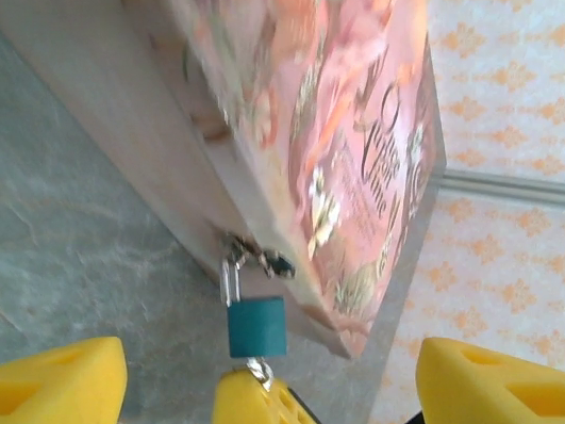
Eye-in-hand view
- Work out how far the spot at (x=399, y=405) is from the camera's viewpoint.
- 722 millimeters.
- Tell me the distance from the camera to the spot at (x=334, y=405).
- 503 millimeters.
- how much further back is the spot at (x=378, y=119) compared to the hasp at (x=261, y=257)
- 38 millimeters.
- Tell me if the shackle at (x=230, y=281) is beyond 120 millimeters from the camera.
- Yep.
